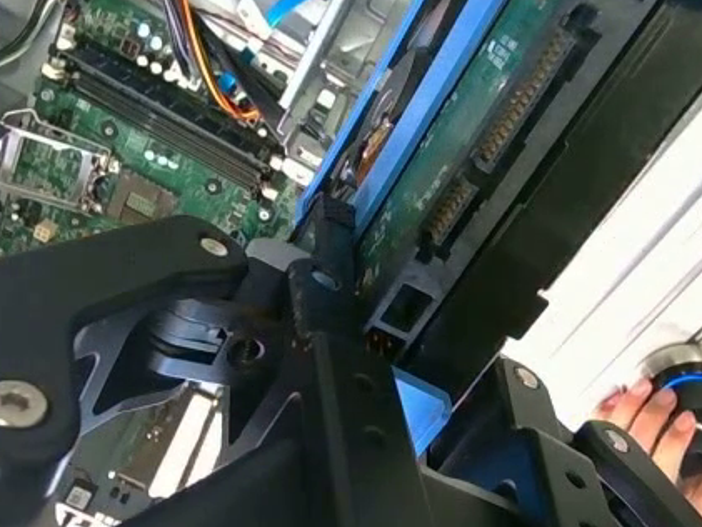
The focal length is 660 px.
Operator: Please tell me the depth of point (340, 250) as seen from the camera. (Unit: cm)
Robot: Around 14.5 centimeters.
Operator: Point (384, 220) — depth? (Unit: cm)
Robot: Somewhere near 14.2 centimeters.
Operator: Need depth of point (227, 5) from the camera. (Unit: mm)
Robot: 360 millimeters from the camera.
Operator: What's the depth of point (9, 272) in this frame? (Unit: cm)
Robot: The depth is 8.4 centimeters.
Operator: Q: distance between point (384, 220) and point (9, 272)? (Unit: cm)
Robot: Around 7.7 centimeters.
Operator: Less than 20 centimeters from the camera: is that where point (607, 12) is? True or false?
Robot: true
